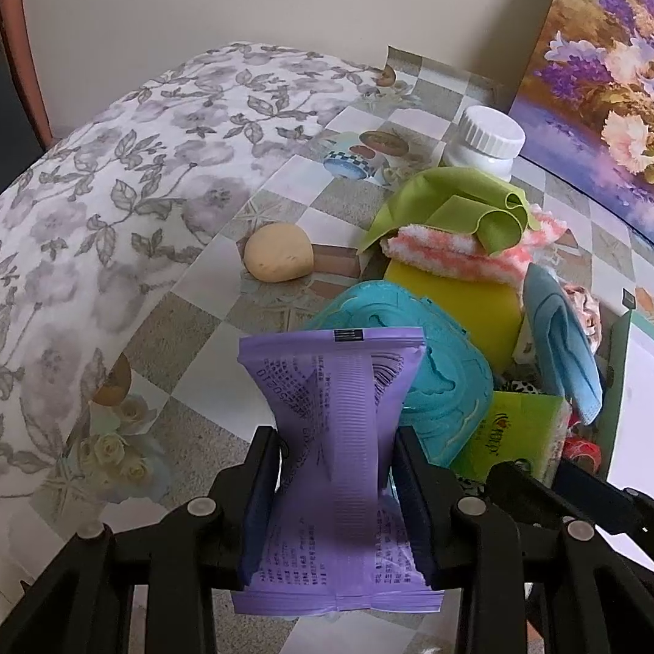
<question>Find the true width of the tan bun-like ball @ (277, 251). A rough figure will do. Tell me briefly.</question>
<answer>Maybe 5 cm.</answer>
<question>How far from the tan bun-like ball @ (277, 251) is the purple soft packet @ (334, 388)? A rough figure will do. Answer in a sentence.</question>
<answer>They're about 18 cm apart.</answer>
<question>Depth estimate for the purple soft packet, please. A rough figure will do. Tell me briefly.</question>
<answer>Estimated at 10 cm.</answer>
